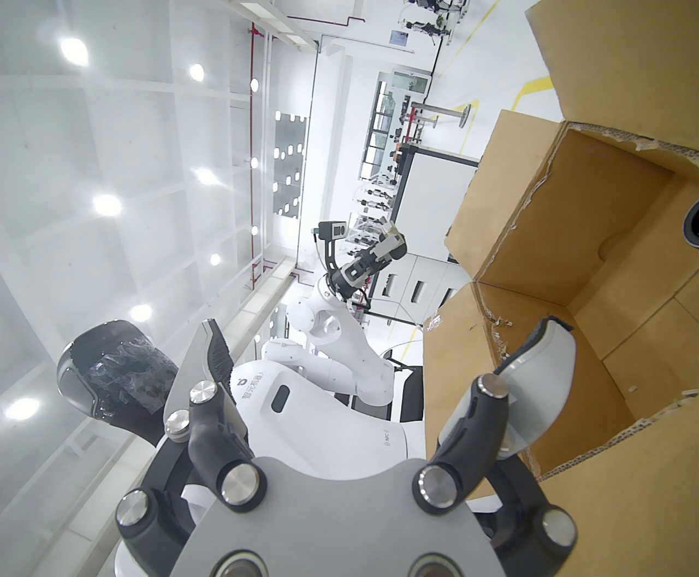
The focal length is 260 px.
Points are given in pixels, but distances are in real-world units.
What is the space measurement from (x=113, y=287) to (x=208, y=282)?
1556 mm

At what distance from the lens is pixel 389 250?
47.0cm

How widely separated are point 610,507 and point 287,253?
21.805ft

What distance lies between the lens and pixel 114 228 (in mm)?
3127

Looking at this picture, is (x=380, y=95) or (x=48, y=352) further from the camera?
(x=380, y=95)

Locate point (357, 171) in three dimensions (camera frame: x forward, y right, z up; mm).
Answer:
(5303, 227, 2239)

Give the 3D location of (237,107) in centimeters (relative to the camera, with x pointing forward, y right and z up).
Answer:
(442.0, -184.0, 301.2)

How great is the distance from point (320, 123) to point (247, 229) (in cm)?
249.7

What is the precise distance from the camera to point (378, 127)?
4.906 metres

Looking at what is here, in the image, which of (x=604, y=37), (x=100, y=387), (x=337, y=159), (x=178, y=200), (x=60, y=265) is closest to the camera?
(x=604, y=37)

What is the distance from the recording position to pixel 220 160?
4371 mm

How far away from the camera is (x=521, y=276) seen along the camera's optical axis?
0.396m

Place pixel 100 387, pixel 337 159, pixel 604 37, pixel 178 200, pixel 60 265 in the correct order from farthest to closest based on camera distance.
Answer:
pixel 337 159
pixel 178 200
pixel 60 265
pixel 100 387
pixel 604 37

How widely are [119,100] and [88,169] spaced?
2.834ft

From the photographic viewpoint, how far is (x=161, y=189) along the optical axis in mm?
3541

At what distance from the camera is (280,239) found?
6394 mm

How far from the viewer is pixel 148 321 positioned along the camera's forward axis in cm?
382.2

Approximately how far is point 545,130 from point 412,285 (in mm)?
892

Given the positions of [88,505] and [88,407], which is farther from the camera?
[88,505]

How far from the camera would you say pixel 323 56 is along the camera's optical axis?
14.854ft

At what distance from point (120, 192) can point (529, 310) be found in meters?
4.170

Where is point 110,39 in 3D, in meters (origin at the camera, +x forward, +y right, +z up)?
(2.494, -2.481, 2.586)

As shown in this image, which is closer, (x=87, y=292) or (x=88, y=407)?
(x=88, y=407)
